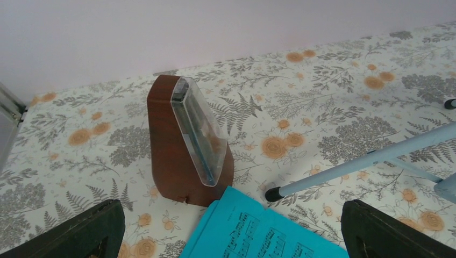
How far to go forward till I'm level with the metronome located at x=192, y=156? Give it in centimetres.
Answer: The metronome located at x=192, y=156 is 15.2 cm ahead.
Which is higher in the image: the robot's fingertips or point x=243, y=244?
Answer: The robot's fingertips are higher in the image.
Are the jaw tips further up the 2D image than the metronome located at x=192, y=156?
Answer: No.
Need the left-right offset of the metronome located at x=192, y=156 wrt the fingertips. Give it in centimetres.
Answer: Roughly 4.5 cm left.
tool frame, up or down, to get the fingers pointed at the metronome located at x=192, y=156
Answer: The gripper should go down.
